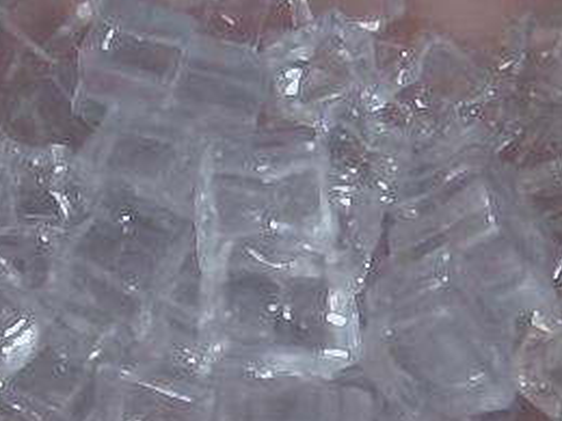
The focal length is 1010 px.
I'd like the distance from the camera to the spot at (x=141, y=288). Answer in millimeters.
192
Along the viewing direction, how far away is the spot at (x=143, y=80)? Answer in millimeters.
228
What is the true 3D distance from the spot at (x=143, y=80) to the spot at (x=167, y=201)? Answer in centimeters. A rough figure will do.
4
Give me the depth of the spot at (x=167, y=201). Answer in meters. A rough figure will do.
0.20
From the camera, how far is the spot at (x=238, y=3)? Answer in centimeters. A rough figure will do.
26
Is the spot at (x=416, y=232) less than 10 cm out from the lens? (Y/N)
N
